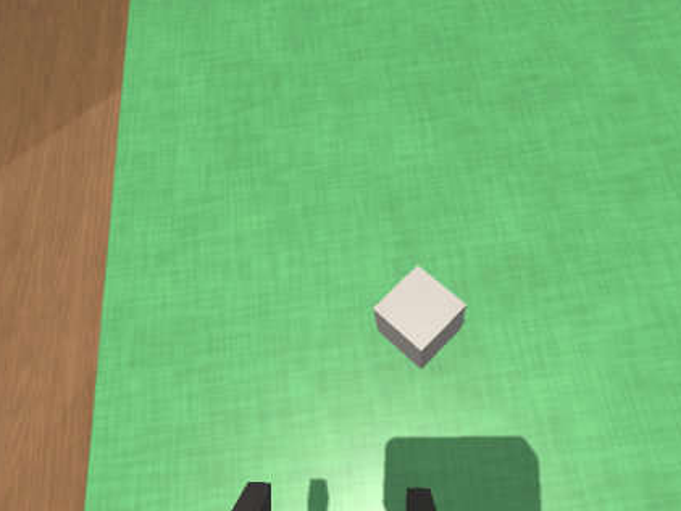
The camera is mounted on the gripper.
Question: Camera distance of the cube at x=420, y=316?
A) 12.7 centimetres B) 25.7 centimetres
Answer: B) 25.7 centimetres

Question: So how far is the spot at pixel x=549, y=458 from the cube at x=420, y=316?
A) 6.5 centimetres B) 4.4 centimetres C) 9.8 centimetres
Answer: C) 9.8 centimetres

Question: For the log: distance between the spot at pixel x=555, y=15 and the spot at pixel x=352, y=54?
A) 1.7 centimetres B) 7.4 centimetres C) 15.3 centimetres D) 3.6 centimetres
Answer: C) 15.3 centimetres

Question: Does the camera see the spot at pixel x=407, y=402 from a shorter distance than the spot at pixel x=578, y=142?
A) Yes B) No
Answer: A) Yes

Question: What's the depth of the spot at pixel x=549, y=458 in this frame?
A) 24.6 centimetres B) 36.8 centimetres
Answer: A) 24.6 centimetres

